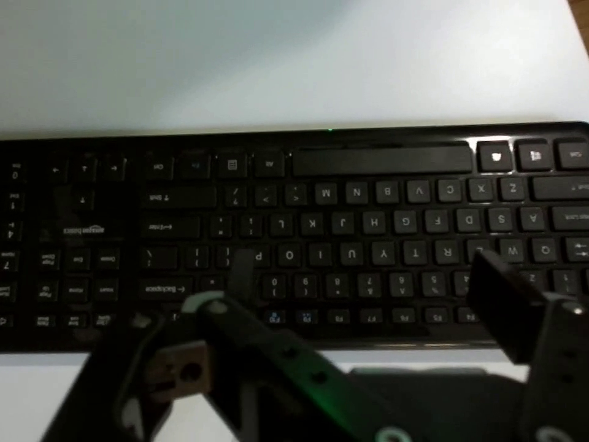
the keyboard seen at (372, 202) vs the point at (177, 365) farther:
The keyboard seen at (372, 202)
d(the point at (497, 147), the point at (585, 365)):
22 centimeters
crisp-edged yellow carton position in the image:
Not in frame
